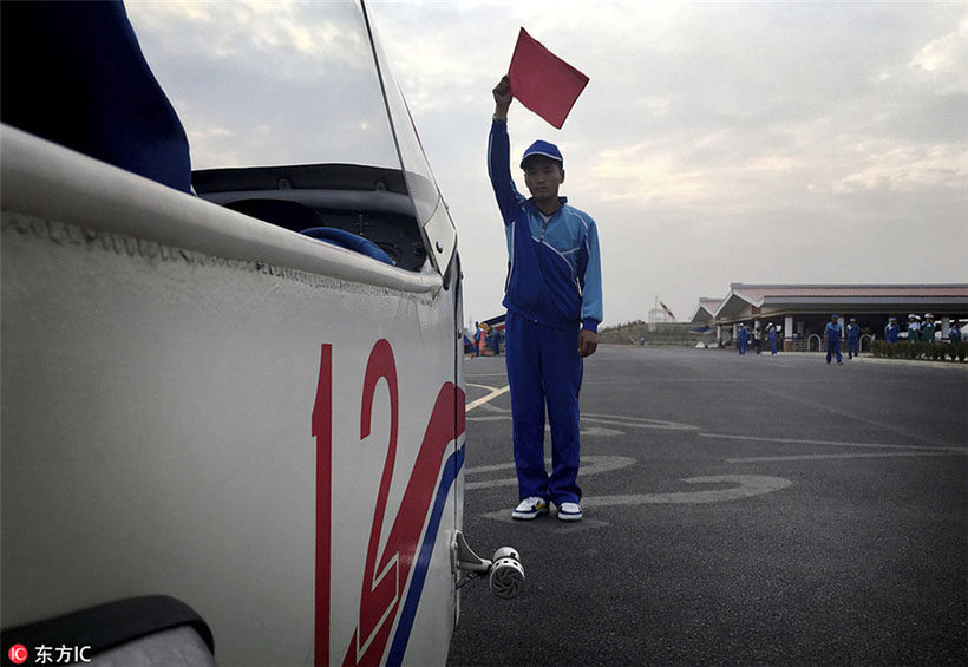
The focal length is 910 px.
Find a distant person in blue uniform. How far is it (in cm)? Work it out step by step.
Pixel: (544, 314)
Edges: (505, 77), (558, 516)
Apparent size = √((558 − 505)² + (516 − 77)²) = 442 px
True size ≈ 208.2 cm
Distance = focal length × true size / apparent size = 910 × 208.2 / 442 = 428.6 cm
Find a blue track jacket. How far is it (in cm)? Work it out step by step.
Pixel: (547, 250)
Edges: (492, 123), (587, 328)
Apparent size = √((587 − 492)² + (328 − 123)²) = 226 px
True size ≈ 106.3 cm
Distance = focal length × true size / apparent size = 910 × 106.3 / 226 = 428.0 cm
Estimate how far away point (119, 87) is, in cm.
172.0
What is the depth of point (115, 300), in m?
1.48
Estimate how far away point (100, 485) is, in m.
1.46
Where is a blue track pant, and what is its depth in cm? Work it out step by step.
Pixel: (530, 399)
Edges: (537, 324), (558, 505)
Apparent size = √((558 − 537)² + (505 − 324)²) = 182 px
True size ≈ 86.1 cm
Distance = focal length × true size / apparent size = 910 × 86.1 / 182 = 430.5 cm
